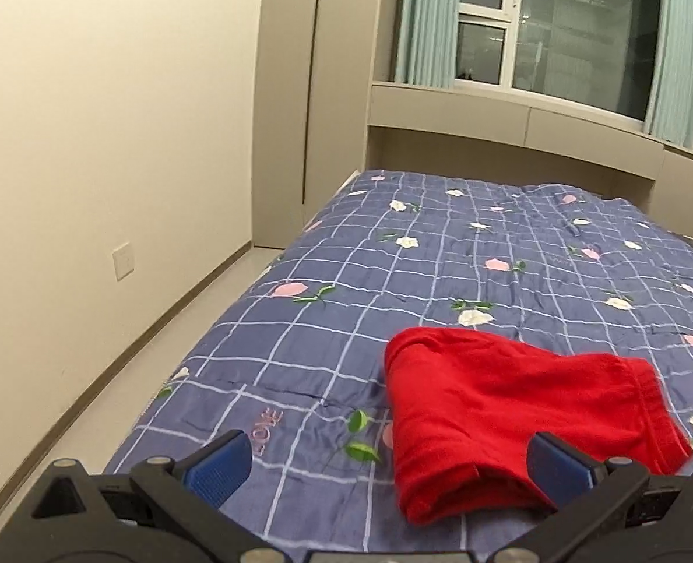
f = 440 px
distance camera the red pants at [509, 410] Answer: 31.7 centimetres.
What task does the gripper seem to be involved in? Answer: Folding or picking up clothing
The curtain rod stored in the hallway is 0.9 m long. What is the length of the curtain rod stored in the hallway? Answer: 0.9 m
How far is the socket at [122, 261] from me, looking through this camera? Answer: 122.7 centimetres.
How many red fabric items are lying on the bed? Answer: One
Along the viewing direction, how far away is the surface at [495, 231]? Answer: 88.2 centimetres.
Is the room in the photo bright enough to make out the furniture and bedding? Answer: Yes, the room is lit well enough to see everything clearly.
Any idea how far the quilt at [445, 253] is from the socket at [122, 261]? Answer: 100.0 centimetres.
